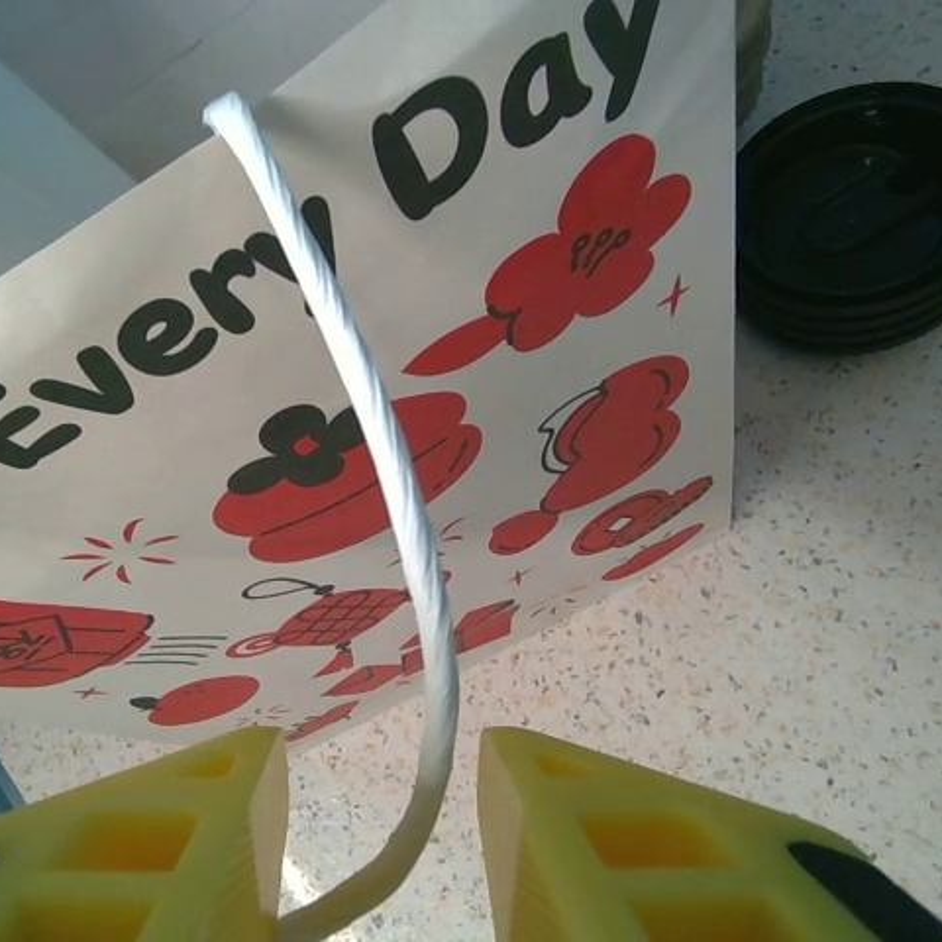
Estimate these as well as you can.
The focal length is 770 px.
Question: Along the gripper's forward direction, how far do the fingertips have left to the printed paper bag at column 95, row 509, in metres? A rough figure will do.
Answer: Approx. 0.05 m.

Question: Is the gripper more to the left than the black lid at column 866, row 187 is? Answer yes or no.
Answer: yes

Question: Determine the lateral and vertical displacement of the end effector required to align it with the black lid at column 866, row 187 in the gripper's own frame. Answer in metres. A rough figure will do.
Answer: The gripper should go 0.18 m right and 0.04 m up.

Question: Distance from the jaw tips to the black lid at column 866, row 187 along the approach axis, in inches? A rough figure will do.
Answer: Around 9 in forward.

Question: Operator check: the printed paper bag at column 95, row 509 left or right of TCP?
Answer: Left, I think.

